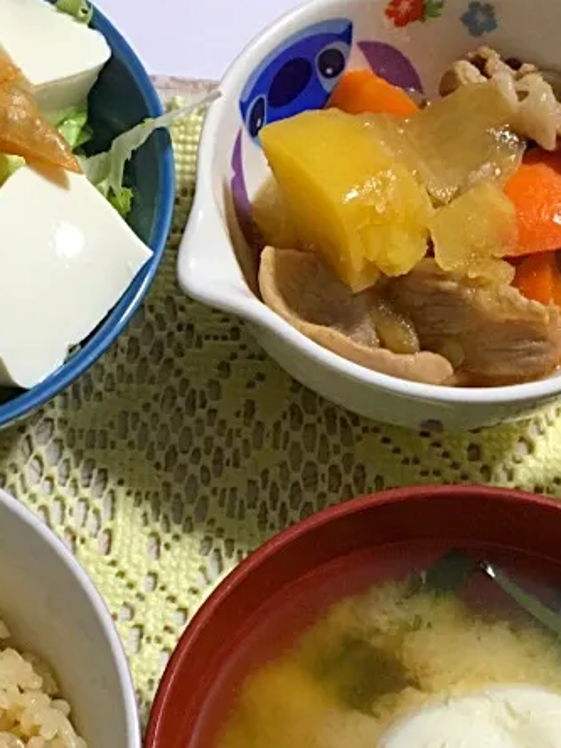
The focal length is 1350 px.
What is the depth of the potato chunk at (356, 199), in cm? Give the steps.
Endpoints: (305, 111), (373, 285)
Actual size ≈ 3.8 cm
Apparent size = √((373 - 305)² + (285 - 111)²) = 187 px
Distance = focal length × actual size / apparent size = 1350 × 3.8 / 187 = 27.4 cm
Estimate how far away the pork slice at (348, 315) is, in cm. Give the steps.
Endpoints: (267, 246), (445, 386)
Actual size ≈ 4.7 cm
Apparent size = √((445 - 267)² + (386 - 246)²) = 226 px
Distance = focal length × actual size / apparent size = 1350 × 4.7 / 226 = 28.1 cm
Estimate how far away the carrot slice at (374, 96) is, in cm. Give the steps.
Endpoints: (329, 100), (419, 106)
Actual size ≈ 2.1 cm
Apparent size = √((419 - 329)² + (106 - 100)²) = 90 px
Distance = focal length × actual size / apparent size = 1350 × 2.1 / 90 = 31.5 cm
